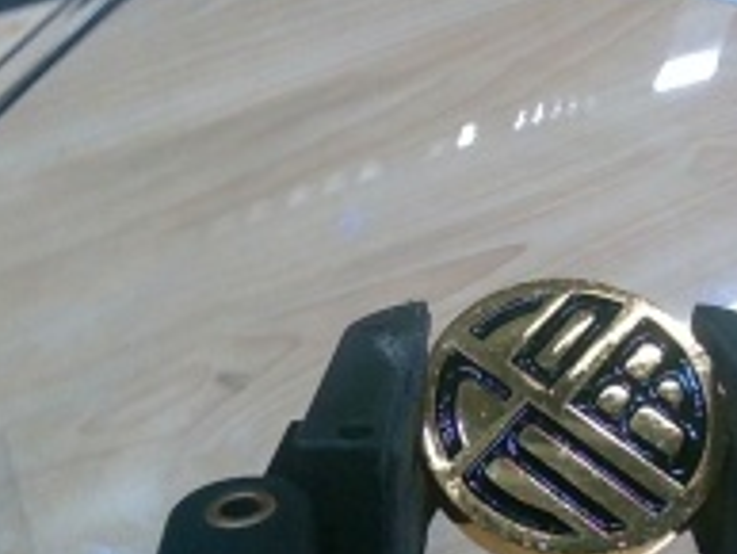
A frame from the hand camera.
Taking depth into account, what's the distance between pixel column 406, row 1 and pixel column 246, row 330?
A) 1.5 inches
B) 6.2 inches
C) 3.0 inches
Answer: B
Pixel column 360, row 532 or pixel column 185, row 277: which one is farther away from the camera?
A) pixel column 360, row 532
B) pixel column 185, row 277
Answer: B
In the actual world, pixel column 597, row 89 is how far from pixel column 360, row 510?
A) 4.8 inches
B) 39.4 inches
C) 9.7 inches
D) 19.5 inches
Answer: C
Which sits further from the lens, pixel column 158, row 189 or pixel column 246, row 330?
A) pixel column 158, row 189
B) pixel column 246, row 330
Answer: A
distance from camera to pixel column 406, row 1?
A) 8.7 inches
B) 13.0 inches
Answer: B
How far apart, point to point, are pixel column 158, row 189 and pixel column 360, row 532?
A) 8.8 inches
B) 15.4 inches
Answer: A
